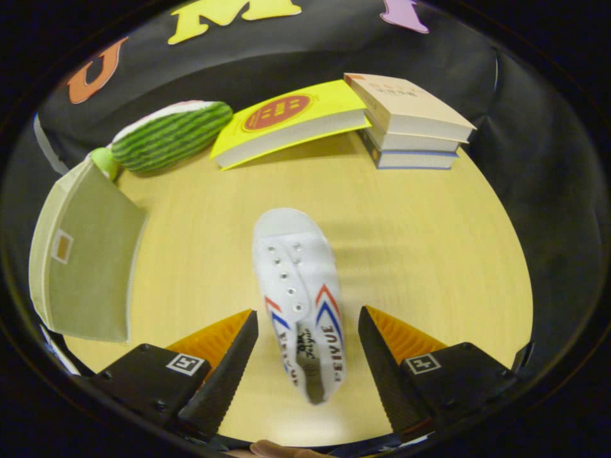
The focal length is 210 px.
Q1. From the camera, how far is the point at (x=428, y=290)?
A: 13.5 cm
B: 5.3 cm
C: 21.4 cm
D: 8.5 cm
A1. C

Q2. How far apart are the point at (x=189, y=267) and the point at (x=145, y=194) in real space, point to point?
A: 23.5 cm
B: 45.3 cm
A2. A

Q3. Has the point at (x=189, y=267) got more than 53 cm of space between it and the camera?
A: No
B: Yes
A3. A

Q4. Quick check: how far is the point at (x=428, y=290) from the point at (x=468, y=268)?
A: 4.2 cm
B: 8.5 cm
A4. B

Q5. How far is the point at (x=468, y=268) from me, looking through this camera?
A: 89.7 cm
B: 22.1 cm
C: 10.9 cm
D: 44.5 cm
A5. B

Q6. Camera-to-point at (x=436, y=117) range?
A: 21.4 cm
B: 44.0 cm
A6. A

